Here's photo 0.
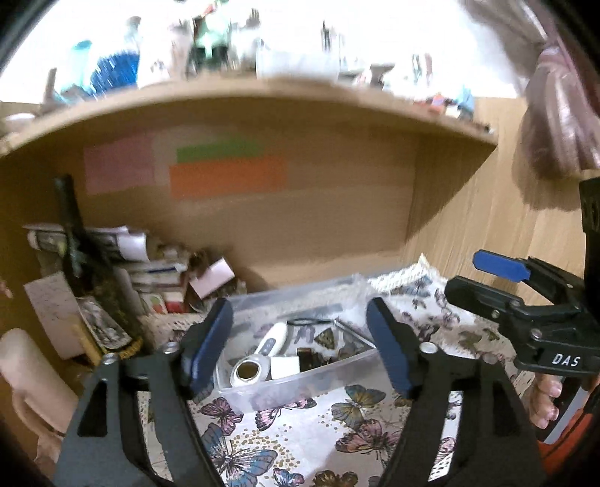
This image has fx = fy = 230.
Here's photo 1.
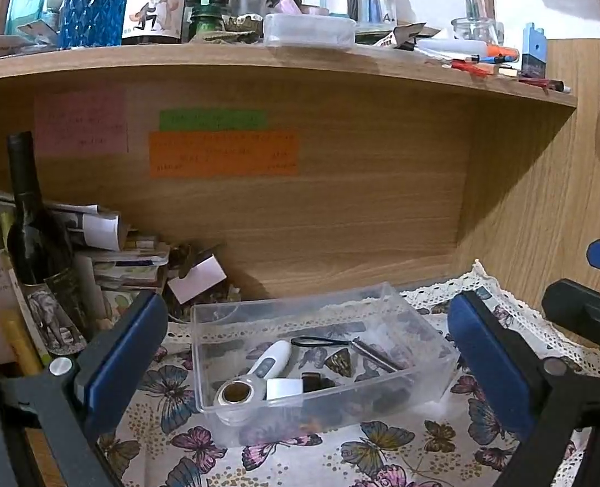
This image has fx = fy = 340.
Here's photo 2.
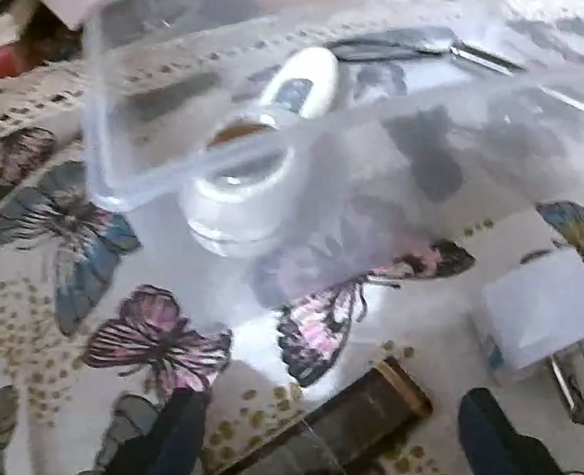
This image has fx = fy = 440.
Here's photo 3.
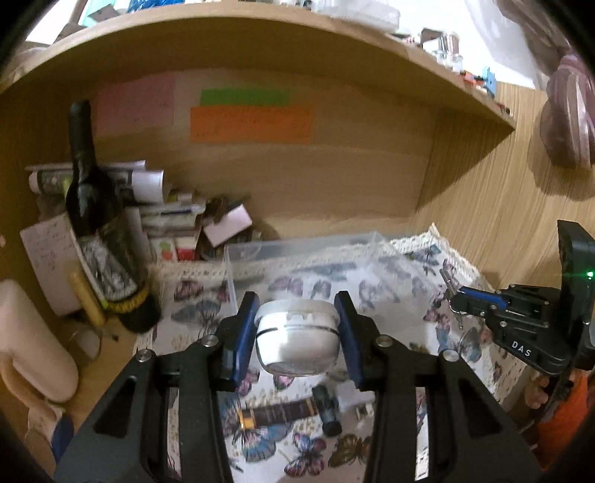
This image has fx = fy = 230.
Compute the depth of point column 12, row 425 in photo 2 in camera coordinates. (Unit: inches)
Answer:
4.9 inches.
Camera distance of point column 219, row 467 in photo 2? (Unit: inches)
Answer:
4.5 inches.
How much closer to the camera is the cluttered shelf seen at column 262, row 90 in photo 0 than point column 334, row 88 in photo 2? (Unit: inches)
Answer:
2.3 inches.
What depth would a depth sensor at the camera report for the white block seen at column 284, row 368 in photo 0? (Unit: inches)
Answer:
9.9 inches.
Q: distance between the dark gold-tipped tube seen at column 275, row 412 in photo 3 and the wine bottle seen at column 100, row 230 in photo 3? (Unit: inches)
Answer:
9.9 inches.
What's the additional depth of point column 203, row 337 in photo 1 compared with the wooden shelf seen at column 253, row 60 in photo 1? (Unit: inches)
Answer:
7.8 inches.
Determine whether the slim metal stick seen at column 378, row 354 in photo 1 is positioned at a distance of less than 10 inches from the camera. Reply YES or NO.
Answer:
NO.
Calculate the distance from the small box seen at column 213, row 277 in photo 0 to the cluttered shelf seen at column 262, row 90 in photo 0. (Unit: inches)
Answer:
11.4 inches.
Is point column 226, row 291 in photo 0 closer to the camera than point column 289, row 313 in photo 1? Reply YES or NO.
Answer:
YES.
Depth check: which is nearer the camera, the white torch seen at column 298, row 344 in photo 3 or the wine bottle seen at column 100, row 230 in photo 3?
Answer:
The white torch.
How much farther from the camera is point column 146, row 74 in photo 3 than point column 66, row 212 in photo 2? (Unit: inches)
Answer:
1.6 inches.
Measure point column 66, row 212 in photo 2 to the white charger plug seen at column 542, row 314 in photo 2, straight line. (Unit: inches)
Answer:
7.5 inches.
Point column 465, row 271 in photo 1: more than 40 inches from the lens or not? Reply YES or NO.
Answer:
NO.
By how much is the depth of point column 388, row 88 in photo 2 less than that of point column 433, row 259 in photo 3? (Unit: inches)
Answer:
8.7 inches.
